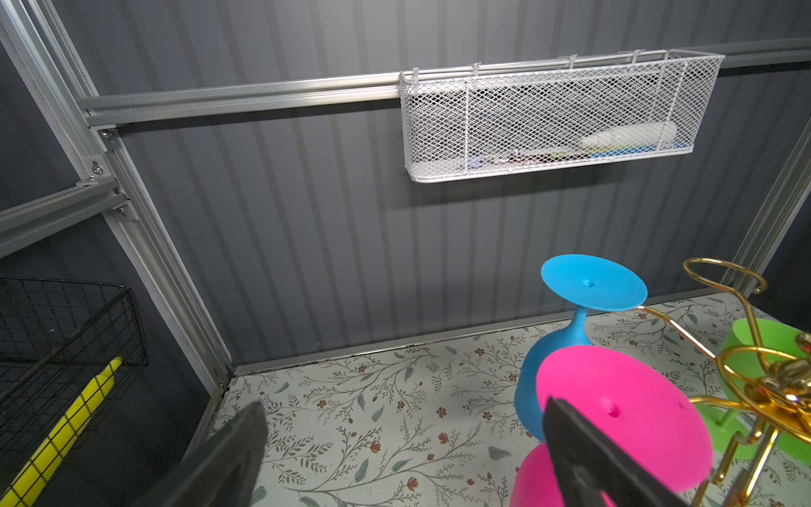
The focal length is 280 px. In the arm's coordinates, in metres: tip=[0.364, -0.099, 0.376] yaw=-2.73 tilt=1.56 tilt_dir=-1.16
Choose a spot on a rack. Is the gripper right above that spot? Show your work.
Rack: at (570, 106)
Spot straight below the gripper: below the picture
Offset right in the picture ≈ 0.239 m
Offset up in the picture ≈ 0.377 m
Picture right, in the arm's axes = (cos(yaw), sin(yaw)) = (cos(-2.73), sin(-2.73)) = (-0.916, -0.400)
Picture up, in the arm's axes = (-sin(yaw), cos(yaw)) = (0.400, -0.916)
Move = offset right * picture right + offset up * picture up = 0.239 * (-0.916, -0.400) + 0.377 * (0.400, -0.916) = (-0.068, -0.441) m
Target = tip + move = (0.364, -0.099) + (-0.068, -0.441) = (0.296, -0.540) m
Length of the move = sqrt((-0.068)^2 + (-0.441)^2) = 0.446 m
Lined up (within 0.02 m)? 0.446 >= 0.02, so no
